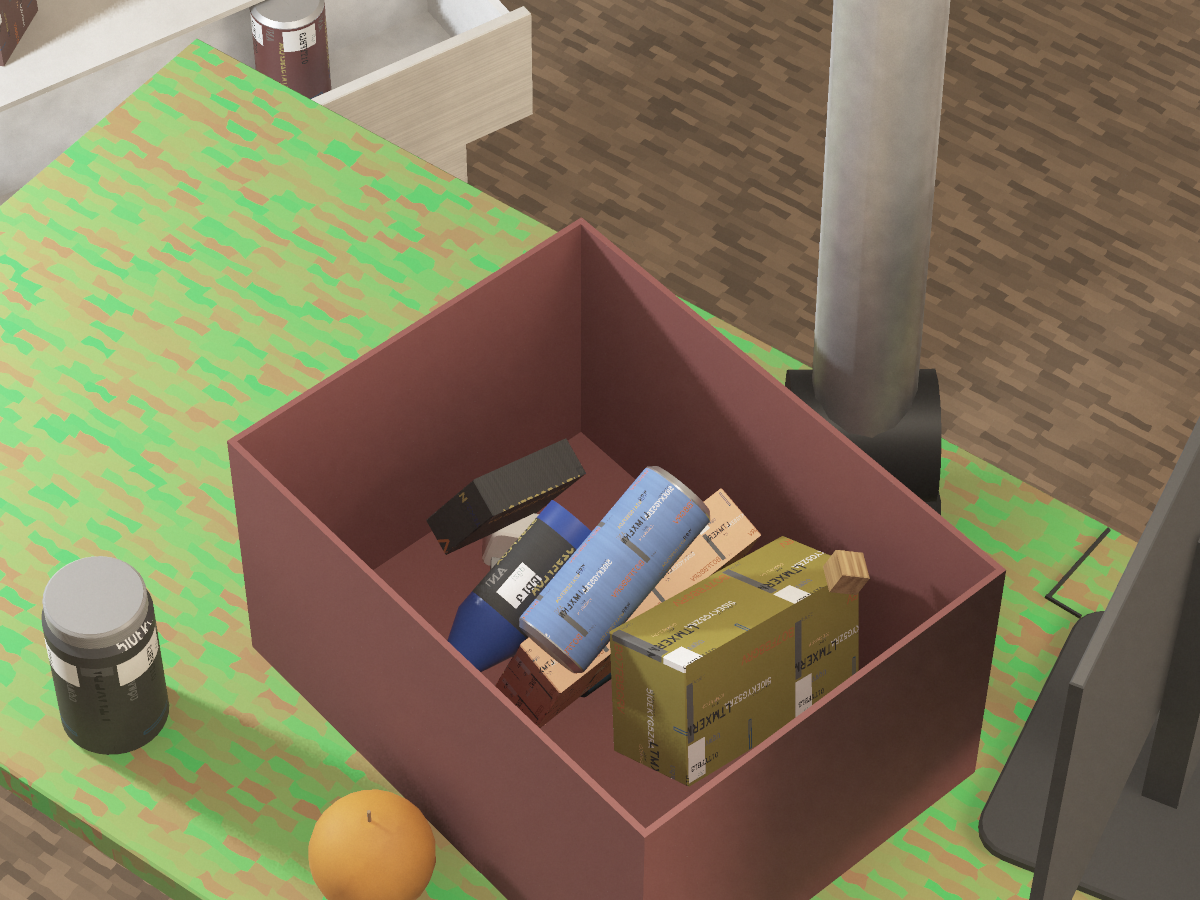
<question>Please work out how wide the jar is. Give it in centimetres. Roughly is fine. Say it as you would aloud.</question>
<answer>Seven centimetres</answer>
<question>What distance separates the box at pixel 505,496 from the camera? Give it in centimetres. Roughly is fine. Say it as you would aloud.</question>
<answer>Two hundred twenty-six centimetres</answer>
